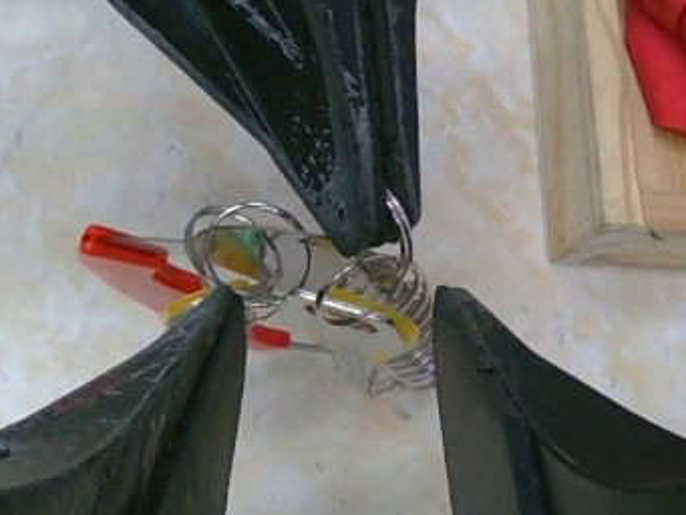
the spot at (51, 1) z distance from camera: 33 centimeters
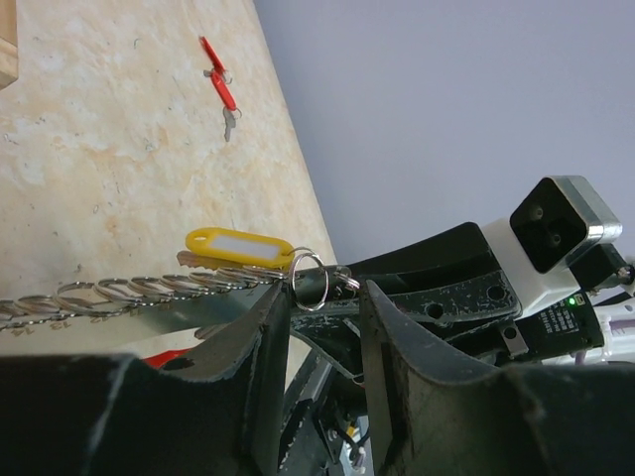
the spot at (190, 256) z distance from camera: 16 centimeters
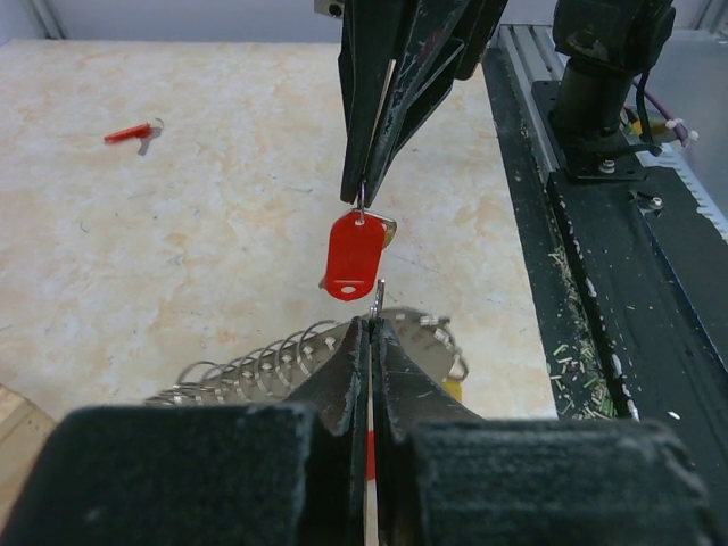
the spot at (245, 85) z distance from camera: 55 centimeters
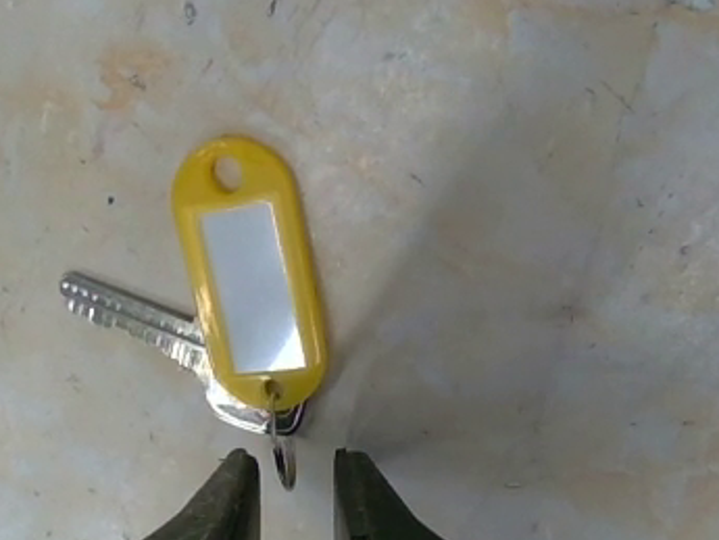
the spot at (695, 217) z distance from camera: 13 centimeters
